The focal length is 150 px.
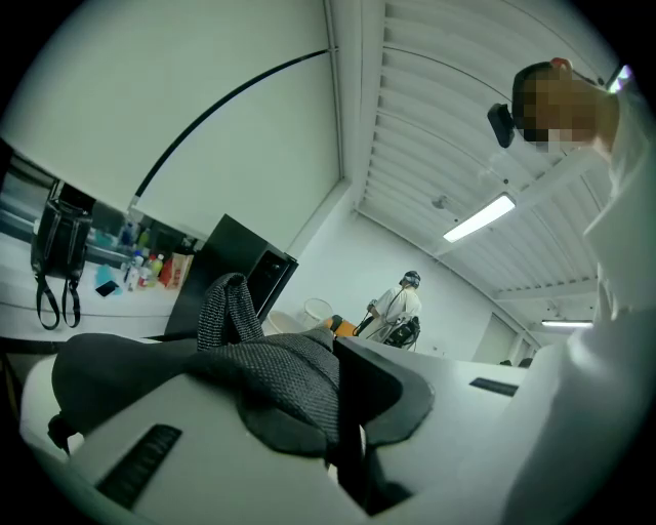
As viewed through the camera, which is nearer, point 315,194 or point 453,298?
point 315,194

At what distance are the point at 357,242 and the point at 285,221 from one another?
176.6 centimetres

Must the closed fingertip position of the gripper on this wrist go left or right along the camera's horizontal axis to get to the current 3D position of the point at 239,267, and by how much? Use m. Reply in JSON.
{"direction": "left", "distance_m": 0.447}

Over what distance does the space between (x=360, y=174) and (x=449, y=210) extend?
150.1 cm

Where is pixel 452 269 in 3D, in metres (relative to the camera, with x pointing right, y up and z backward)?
(2.584, -0.169, -2.759)

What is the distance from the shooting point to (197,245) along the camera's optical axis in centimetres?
107.1

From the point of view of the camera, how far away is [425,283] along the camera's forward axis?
9.345ft

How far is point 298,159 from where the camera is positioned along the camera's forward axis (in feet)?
4.310

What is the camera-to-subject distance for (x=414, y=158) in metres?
1.609

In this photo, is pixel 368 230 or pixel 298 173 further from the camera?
pixel 368 230

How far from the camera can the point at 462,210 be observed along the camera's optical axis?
5.767ft

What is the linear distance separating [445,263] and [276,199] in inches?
130.45

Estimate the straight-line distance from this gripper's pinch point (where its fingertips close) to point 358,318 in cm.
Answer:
294.8

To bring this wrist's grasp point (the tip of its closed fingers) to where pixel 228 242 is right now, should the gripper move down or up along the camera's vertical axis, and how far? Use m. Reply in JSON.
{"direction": "up", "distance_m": 0.150}

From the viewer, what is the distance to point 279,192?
1364 millimetres

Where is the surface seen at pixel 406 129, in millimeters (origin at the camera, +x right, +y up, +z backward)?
(867, 1496, -1330)

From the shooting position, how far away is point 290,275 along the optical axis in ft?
3.429

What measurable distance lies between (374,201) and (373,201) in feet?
0.092

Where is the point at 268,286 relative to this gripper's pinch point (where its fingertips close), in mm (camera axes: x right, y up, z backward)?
(-432, -121, -897)

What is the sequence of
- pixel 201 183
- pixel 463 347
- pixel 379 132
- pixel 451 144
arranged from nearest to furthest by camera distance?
pixel 201 183, pixel 451 144, pixel 379 132, pixel 463 347

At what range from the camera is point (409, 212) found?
8.556 feet

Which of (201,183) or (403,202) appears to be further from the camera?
(403,202)

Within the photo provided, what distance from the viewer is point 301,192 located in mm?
1681

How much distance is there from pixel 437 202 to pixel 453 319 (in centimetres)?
256.8

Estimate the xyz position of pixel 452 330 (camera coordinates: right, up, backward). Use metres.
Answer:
(2.563, -1.458, -2.572)

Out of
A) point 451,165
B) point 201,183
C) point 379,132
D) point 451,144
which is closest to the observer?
point 201,183

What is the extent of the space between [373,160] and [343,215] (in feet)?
3.746
